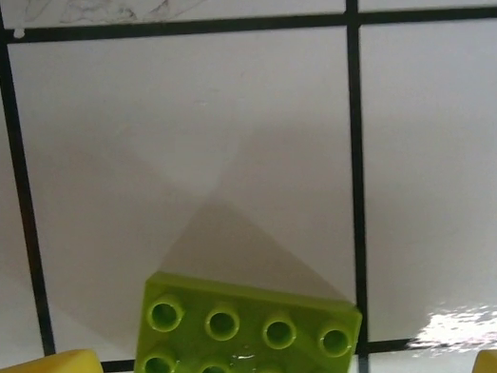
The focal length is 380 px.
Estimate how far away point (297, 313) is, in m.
0.109
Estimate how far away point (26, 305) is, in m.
0.115
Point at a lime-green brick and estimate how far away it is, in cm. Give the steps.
Location: (252, 340)
Edges: (141, 325), (353, 355)
Size in the image = √((353 - 141)² + (355 - 325)²) = 214 px
Physical size ≈ 6.1 cm
Depth = focal length · physical size / size in the image = 380 · 6.1 / 214 = 10.8 cm
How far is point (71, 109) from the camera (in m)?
0.107
